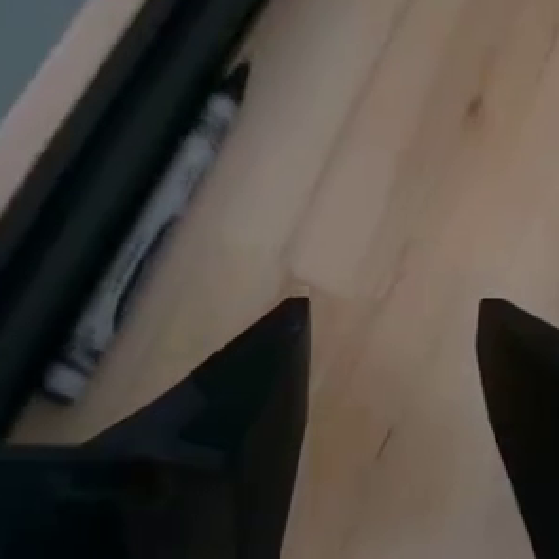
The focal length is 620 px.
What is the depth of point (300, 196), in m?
0.152
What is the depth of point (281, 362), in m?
0.078
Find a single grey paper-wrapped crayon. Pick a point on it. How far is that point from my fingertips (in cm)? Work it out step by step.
Where the fingertips would meet: at (400, 331), depth ≈ 11.0 cm
Single grey paper-wrapped crayon: at (144, 247), depth ≈ 13.7 cm
Forward = object depth - fingertip depth = 13.7 - 11.0 = 2.7 cm
Right of the fingertips ≈ -5.4 cm
Down from the fingertips ≈ -1.4 cm
Total distance = sqrt(forward^2 + right^2 + down^2) = sqrt(2.7^2 + (-5.4)^2 + (-1.4)^2) = 6.2 cm
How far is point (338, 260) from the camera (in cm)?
15.0
